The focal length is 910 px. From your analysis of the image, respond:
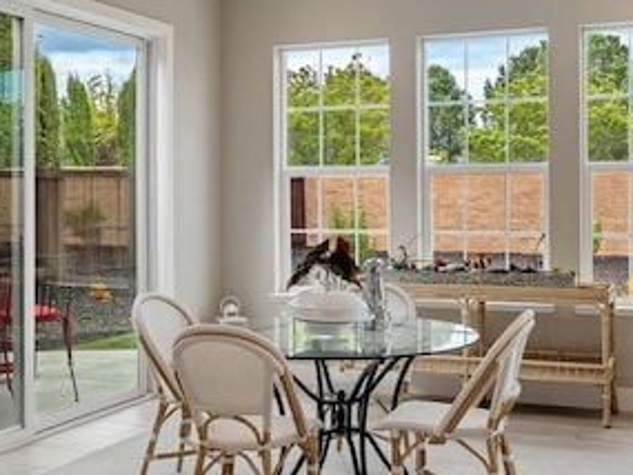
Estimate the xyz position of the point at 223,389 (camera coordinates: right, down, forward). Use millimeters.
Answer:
(-317, 517, 3154)

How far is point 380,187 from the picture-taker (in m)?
6.16

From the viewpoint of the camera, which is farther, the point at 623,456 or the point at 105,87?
the point at 105,87

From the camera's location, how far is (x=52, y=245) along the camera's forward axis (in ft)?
16.9

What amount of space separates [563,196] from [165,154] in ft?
8.35

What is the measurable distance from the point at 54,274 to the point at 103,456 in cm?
113

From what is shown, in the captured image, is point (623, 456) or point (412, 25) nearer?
point (623, 456)

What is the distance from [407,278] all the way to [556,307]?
92 cm

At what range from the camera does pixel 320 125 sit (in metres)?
6.33

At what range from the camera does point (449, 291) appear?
5.41m

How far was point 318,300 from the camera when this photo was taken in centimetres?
403

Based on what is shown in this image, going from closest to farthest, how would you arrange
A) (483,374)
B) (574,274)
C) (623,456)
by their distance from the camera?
1. (483,374)
2. (623,456)
3. (574,274)

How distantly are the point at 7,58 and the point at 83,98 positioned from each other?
67cm

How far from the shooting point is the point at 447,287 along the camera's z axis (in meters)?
5.43

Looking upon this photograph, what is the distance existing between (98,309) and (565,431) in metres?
2.81

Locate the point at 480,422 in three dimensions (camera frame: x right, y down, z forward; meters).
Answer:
(0.62, 0.69, 3.44)

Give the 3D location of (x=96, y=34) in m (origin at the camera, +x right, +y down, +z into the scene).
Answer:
(-1.32, -1.23, 5.46)

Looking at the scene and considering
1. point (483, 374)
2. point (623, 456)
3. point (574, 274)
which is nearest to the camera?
point (483, 374)

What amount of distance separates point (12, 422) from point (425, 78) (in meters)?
3.27

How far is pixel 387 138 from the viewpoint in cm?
607

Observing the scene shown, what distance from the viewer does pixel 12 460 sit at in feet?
15.1

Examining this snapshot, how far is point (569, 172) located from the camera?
218 inches

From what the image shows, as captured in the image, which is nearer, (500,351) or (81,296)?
(500,351)
